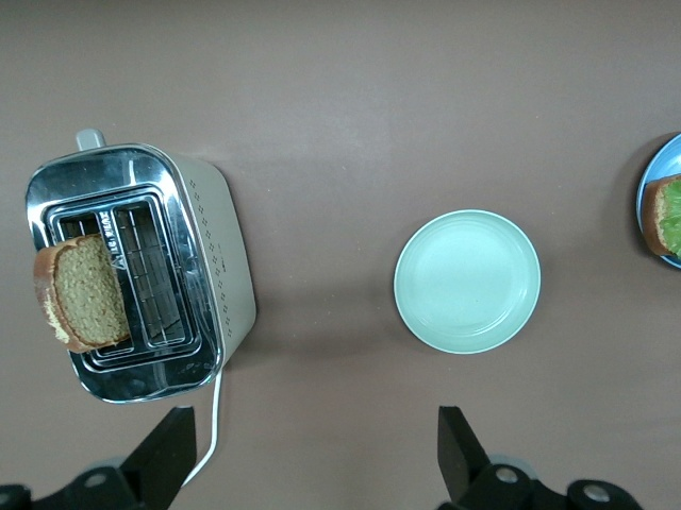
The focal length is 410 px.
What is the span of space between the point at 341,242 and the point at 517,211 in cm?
24.6

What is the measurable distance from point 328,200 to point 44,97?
399mm

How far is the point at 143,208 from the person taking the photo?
411mm

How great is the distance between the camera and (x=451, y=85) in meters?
0.538

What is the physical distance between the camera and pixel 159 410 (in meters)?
0.605

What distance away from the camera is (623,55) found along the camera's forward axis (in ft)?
1.744

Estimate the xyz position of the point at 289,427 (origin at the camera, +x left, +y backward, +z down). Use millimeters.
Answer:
(80, -611, 250)

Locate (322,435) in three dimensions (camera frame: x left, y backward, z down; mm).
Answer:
(31, -613, 262)

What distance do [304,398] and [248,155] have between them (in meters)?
0.355

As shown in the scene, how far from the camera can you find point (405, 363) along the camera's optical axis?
0.595m

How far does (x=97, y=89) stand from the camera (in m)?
0.538

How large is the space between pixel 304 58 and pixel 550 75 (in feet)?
1.058

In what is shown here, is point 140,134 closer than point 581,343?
Yes

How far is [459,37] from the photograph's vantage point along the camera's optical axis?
529 millimetres

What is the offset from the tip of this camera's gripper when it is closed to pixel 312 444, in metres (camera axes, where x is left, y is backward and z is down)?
(0.037, -0.451, 0.215)

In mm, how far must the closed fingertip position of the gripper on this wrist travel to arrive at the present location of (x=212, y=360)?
273

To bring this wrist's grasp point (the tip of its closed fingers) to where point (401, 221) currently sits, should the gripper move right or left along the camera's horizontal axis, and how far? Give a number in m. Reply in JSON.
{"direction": "right", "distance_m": 0.089}

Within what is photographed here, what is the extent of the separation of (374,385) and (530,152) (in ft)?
1.281

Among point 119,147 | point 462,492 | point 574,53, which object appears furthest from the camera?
point 574,53

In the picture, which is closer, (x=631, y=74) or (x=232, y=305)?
(x=232, y=305)

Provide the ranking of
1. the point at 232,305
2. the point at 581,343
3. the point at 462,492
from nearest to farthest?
1. the point at 462,492
2. the point at 232,305
3. the point at 581,343

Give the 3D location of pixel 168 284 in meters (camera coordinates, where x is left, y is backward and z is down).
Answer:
(0.182, -0.426, 0.025)

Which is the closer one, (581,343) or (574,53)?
(574,53)

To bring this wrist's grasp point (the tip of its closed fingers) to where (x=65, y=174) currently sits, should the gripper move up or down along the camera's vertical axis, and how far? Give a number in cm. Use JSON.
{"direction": "up", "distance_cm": 14.0}

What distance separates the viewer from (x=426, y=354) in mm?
593

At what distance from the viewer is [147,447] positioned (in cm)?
12.0

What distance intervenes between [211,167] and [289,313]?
22.4 cm
